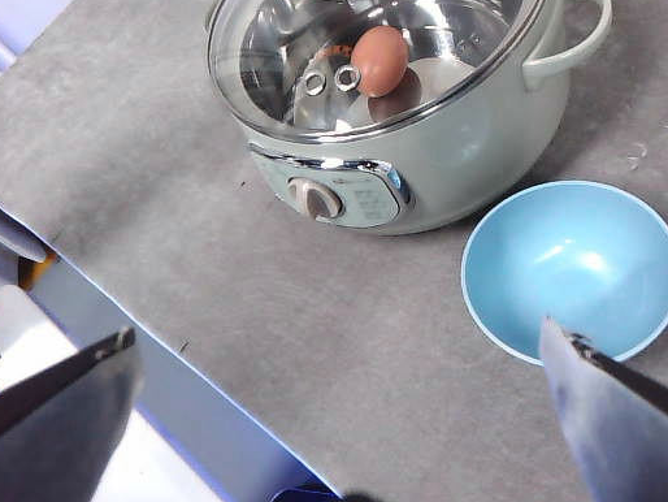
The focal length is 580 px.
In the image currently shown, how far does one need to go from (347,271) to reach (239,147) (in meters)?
0.187

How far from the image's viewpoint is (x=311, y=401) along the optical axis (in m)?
0.420

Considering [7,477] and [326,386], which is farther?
[326,386]

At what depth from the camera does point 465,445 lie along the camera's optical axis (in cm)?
36.8

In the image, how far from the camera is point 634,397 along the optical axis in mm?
100

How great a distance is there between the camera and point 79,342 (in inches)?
22.04

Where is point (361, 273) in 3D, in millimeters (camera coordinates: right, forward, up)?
(22, 452, -18)

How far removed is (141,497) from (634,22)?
53.2 cm

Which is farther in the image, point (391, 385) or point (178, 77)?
point (178, 77)

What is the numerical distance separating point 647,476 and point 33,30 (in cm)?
158.0

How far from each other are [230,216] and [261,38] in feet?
0.531

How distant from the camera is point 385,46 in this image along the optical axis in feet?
1.406

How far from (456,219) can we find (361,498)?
1.117ft

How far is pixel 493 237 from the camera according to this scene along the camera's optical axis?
0.378m

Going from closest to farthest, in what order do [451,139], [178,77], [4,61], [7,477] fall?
1. [7,477]
2. [451,139]
3. [178,77]
4. [4,61]

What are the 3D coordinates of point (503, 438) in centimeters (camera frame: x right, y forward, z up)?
(10.4, 36.3, -11.5)

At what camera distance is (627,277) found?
364 mm

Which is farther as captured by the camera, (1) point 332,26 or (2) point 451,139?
(1) point 332,26

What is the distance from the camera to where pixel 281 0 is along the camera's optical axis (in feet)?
1.445

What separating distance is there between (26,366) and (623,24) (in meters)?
0.593

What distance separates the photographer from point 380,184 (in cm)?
35.8

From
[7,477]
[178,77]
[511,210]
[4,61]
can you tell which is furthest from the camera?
[4,61]

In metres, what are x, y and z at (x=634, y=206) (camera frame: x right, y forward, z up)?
(0.177, 0.341, 0.026)
